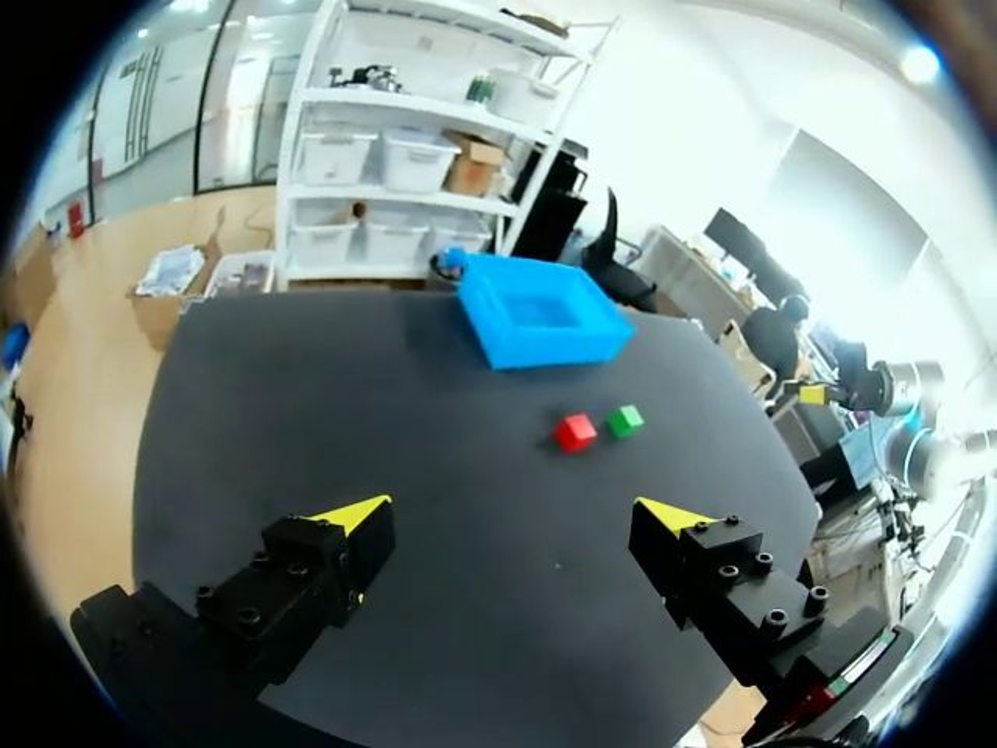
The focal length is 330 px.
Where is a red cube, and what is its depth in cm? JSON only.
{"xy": [577, 432], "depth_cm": 35.7}
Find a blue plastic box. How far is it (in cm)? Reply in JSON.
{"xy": [538, 312], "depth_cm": 53.9}
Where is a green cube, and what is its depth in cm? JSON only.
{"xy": [625, 421], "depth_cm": 40.7}
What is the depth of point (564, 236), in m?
1.81
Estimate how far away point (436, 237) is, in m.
1.43
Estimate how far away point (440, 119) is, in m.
1.25
